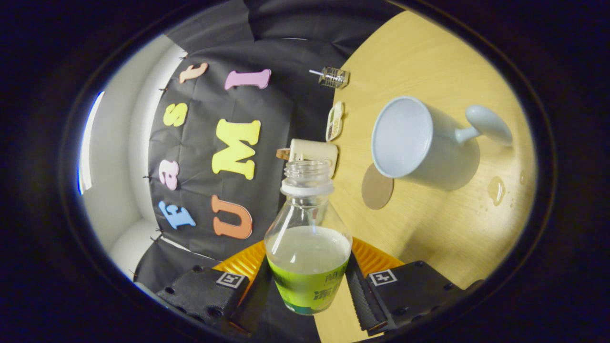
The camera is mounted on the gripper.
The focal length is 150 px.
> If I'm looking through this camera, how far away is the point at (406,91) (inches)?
8.1 in
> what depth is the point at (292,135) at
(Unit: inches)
30.0 in
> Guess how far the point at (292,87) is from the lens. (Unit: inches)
27.5 in
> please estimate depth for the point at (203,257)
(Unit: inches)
30.2 in
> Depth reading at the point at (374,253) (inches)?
3.8 in
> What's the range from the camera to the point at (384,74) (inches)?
10.9 in
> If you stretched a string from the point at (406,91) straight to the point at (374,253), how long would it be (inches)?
12.2 in
